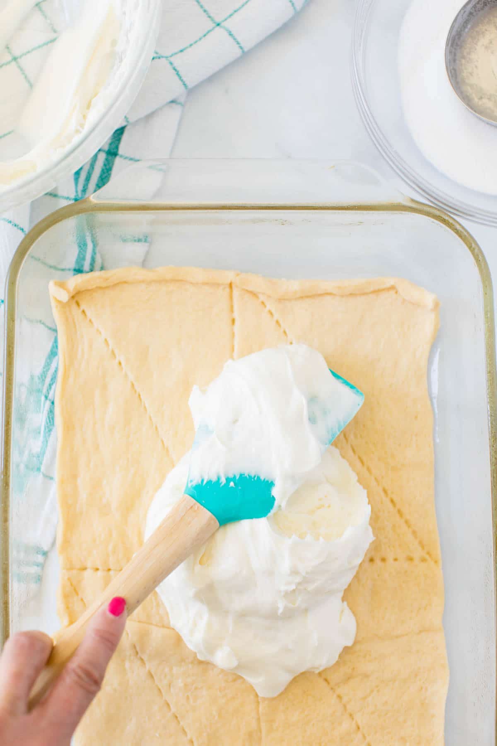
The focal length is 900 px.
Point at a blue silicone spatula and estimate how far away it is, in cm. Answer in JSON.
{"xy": [196, 529], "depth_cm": 41.9}
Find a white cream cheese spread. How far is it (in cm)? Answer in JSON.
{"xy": [282, 551], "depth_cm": 42.1}
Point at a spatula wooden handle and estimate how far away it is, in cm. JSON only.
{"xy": [136, 578], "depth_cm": 41.1}
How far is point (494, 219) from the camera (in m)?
0.487
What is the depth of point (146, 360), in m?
0.470
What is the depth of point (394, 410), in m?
0.472
